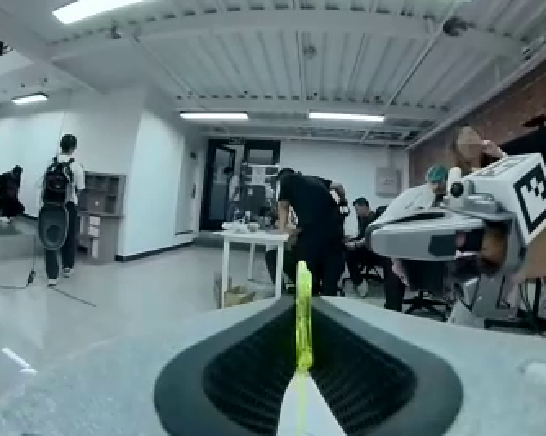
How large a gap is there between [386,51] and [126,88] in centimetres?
405.1

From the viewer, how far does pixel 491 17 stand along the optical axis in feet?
4.586

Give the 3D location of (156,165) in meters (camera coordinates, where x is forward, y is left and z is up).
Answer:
(4.083, 2.055, 0.865)

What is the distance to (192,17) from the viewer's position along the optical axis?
6.583 feet

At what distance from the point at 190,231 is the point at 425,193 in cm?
479.3

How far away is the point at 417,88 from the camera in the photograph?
318.8cm

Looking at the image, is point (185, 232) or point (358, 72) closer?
point (358, 72)

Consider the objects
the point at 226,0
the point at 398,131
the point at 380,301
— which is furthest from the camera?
the point at 398,131

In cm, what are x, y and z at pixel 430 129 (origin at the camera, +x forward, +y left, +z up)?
(409.7, -313.3, 169.4)

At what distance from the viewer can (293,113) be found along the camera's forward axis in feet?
14.571

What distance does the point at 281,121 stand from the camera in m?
4.535

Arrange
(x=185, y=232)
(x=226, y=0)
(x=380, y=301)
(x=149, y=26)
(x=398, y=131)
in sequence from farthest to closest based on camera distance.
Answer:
(x=185, y=232)
(x=398, y=131)
(x=380, y=301)
(x=149, y=26)
(x=226, y=0)

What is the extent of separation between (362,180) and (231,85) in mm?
3141

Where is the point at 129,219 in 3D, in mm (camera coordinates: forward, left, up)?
(3634, 2219, -73)

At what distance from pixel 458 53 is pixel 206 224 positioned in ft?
17.061

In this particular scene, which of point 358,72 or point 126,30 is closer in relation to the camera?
point 126,30

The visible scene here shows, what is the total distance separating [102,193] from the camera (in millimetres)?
3485

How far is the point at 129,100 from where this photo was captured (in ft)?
11.527

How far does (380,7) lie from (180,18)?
2.052 metres

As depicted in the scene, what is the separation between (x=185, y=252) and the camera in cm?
482.1

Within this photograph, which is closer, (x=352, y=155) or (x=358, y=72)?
(x=358, y=72)

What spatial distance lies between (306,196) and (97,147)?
11.800ft

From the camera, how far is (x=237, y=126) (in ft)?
16.034
